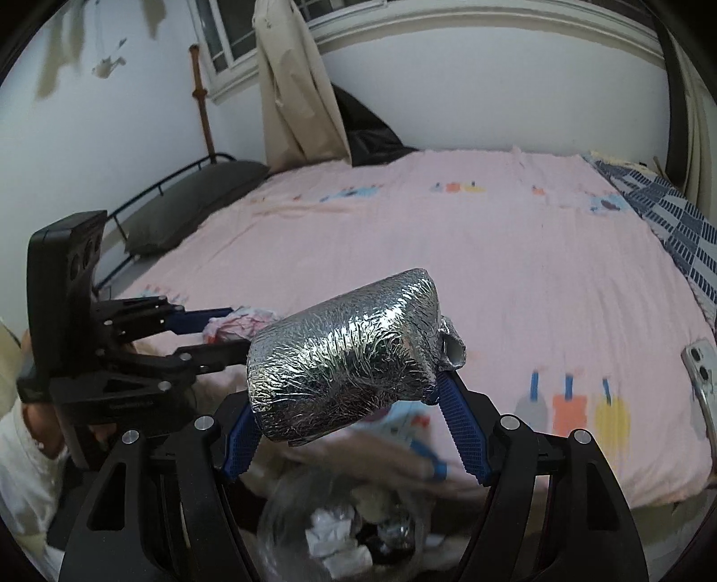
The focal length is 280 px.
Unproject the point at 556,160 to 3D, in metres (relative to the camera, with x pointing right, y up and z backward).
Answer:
(0.608, 0.411, -0.575)

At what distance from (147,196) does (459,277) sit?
3.925 ft

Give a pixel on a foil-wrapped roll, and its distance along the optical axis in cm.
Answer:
(345, 353), 8.8 cm

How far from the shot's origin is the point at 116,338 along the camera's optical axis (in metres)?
0.147

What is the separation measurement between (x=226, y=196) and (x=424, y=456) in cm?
95.6

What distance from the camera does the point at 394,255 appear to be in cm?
36.9

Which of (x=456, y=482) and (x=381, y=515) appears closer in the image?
(x=456, y=482)

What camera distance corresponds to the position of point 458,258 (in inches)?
13.03

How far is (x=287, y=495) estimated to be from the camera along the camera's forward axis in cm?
35.2

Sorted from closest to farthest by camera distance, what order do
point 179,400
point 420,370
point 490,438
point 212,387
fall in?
point 490,438, point 420,370, point 179,400, point 212,387

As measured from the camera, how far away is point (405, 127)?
0.845 metres

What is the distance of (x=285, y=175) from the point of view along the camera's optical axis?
100.6 centimetres

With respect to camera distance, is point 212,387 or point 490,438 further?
point 212,387

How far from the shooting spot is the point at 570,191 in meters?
0.410

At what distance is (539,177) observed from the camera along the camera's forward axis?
484mm

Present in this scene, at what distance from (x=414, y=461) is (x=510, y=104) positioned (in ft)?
3.271

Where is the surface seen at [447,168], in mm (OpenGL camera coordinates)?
(248, 338, -629)

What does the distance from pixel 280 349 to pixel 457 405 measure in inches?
2.50

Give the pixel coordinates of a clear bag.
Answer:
[340,537]
